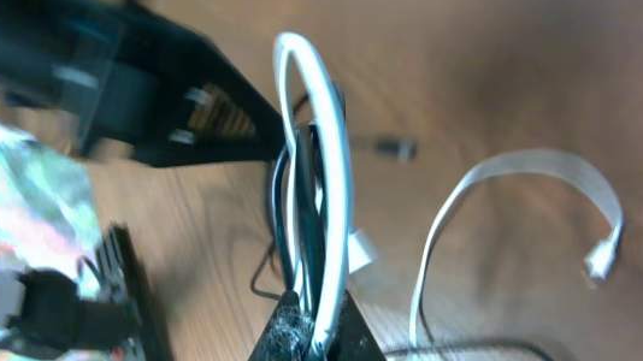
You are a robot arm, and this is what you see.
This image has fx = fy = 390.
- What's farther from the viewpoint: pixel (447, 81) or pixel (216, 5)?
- Pixel (216, 5)
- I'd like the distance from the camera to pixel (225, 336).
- Around 415 millimeters
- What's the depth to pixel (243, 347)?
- Around 394 millimeters
